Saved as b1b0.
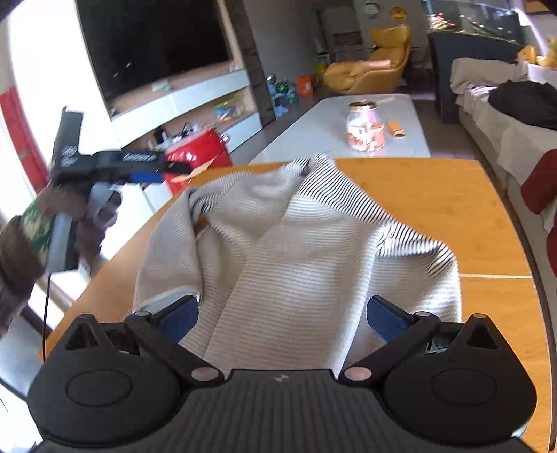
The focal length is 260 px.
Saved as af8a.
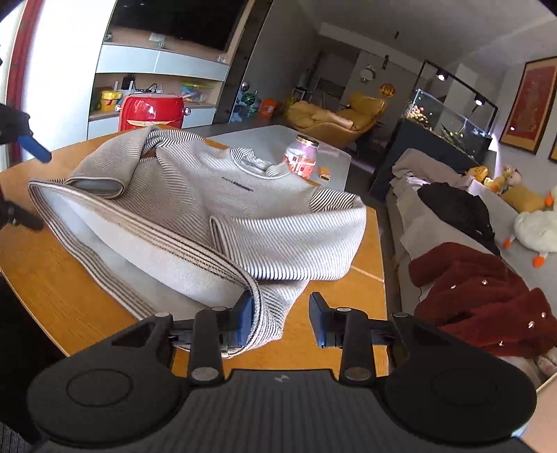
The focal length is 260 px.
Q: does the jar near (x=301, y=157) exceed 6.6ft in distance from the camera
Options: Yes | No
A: No
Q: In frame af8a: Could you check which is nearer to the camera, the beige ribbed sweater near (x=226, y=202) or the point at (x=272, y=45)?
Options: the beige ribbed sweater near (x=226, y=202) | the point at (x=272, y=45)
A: the beige ribbed sweater near (x=226, y=202)
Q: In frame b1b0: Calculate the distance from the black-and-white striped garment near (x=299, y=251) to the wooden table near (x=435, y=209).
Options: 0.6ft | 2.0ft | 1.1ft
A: 0.6ft
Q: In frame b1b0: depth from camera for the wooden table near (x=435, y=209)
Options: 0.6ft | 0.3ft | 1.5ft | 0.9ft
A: 0.9ft
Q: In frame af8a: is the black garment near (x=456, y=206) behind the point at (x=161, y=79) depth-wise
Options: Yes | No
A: No
